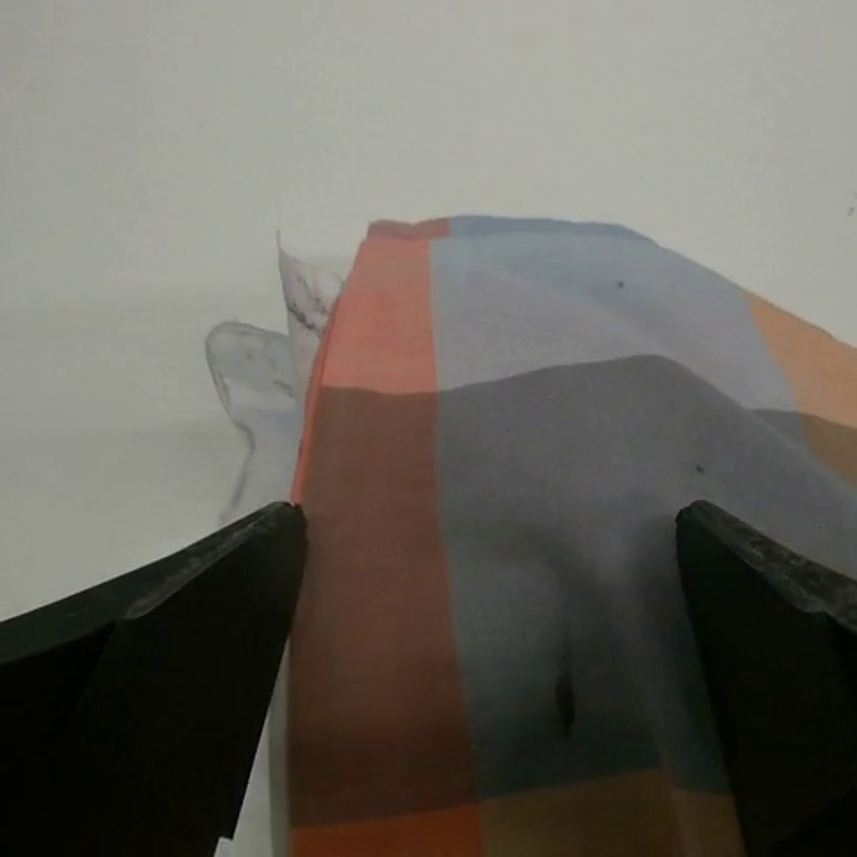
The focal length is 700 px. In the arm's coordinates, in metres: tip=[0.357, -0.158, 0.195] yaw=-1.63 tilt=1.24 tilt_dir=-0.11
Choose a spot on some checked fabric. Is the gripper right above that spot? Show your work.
Checked fabric: at (545, 499)
Spot straight below the gripper: (485, 520)
Gap right in the picture ≈ 0.014 m
Gap up in the picture ≈ 0.005 m
Picture right, in the arm's axes = (cos(yaw), sin(yaw)) = (cos(-1.63), sin(-1.63)) = (-0.059, -0.998)
Picture up, in the arm's axes = (-sin(yaw), cos(yaw)) = (0.998, -0.059)
Move = gap right × picture right + gap up × picture up = 0.014 × (-0.059, -0.998) + 0.005 × (0.998, -0.059) = (0.004, -0.014) m
New position = tip + move = (0.357, -0.158) + (0.004, -0.014) = (0.361, -0.172) m
Length of the move = √(0.004² + (-0.014)²) = 0.015 m
Lined up (within 0.02 m)? 0.015 < 0.02, so yes
